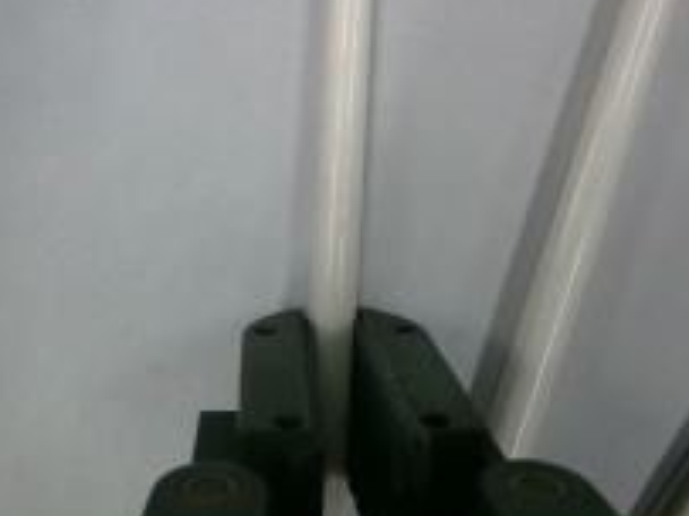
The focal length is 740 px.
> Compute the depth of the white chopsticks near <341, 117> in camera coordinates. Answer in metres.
0.102 m.
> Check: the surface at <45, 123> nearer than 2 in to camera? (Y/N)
N.
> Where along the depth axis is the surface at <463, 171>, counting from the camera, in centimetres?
10.4 cm.
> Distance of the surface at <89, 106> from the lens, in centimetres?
10.1 cm.
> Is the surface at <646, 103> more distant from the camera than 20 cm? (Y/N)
N.
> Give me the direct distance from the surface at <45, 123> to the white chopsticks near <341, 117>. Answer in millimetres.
41 mm.
